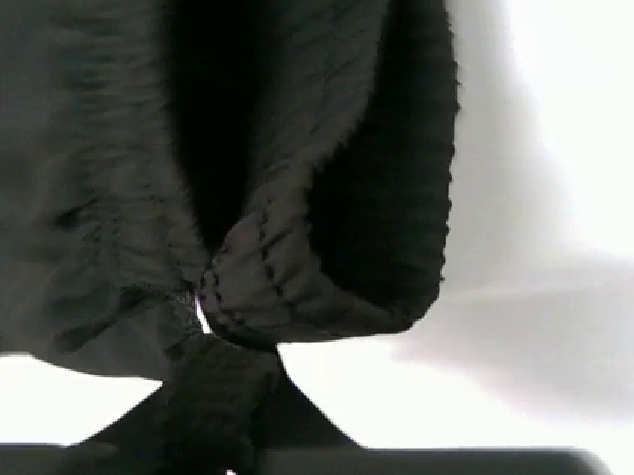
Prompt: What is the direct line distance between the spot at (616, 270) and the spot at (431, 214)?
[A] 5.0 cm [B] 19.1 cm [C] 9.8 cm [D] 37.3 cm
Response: A

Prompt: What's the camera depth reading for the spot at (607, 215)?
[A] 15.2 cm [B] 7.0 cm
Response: A

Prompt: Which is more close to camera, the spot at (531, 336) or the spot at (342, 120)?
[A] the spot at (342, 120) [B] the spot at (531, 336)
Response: A

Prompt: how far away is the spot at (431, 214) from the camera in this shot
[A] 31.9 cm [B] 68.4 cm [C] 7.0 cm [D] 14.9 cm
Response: D

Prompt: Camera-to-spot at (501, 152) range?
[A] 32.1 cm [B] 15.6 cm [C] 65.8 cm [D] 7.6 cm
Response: B

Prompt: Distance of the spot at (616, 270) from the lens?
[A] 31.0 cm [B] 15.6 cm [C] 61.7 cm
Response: B

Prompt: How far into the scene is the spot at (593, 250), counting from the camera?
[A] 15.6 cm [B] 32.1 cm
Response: A

